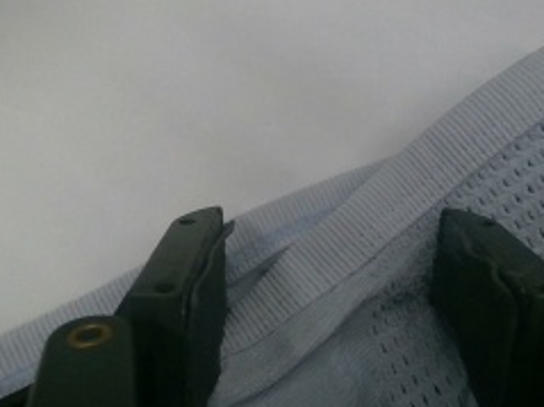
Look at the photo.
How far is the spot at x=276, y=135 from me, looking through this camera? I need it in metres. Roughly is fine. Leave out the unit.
0.12
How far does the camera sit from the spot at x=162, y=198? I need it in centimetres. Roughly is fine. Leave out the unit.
12
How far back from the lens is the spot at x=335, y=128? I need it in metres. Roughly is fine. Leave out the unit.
0.12
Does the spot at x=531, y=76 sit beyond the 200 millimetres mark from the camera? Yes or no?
No.
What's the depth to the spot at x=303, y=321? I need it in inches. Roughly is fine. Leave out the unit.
4
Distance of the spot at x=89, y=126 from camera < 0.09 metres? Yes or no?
No.
